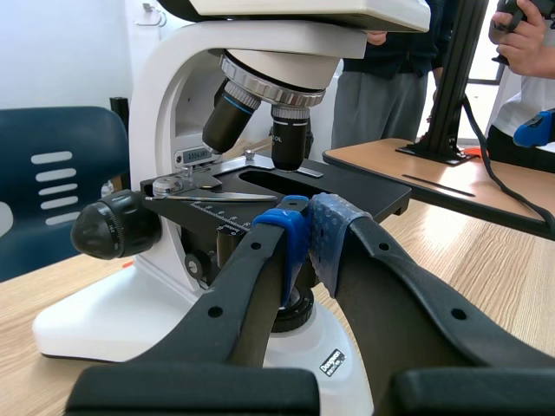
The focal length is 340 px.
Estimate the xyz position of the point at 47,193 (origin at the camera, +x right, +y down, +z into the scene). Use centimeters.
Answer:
(-71.4, -6.3, 103.6)

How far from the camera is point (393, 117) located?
1727 mm

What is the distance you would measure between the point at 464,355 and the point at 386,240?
0.042 metres

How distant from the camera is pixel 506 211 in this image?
2.249 feet

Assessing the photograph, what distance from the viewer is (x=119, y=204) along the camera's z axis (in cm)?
26.1

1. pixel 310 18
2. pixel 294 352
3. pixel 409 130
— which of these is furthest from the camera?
pixel 409 130

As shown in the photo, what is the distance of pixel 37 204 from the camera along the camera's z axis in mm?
1033

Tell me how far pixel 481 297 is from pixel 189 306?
1.187 ft

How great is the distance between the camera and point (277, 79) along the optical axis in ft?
0.595

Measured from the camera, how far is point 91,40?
5.148 feet

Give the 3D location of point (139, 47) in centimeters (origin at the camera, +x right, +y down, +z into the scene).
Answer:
(-72.1, -85.7, 173.2)

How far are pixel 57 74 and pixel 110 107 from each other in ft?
0.802

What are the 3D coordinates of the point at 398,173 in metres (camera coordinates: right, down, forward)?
(0.305, -0.104, 0.876)

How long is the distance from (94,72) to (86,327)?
171.4cm

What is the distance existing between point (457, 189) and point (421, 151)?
12.93 inches

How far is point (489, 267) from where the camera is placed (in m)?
0.495

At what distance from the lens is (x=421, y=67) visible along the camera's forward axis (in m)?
1.517

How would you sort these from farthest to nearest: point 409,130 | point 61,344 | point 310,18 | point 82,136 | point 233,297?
point 409,130, point 82,136, point 61,344, point 310,18, point 233,297

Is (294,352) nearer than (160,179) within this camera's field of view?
No

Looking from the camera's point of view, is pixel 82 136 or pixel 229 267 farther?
pixel 82 136

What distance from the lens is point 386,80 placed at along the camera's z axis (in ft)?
5.262

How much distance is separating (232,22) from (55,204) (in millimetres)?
1131

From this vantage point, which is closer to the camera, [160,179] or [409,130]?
[160,179]
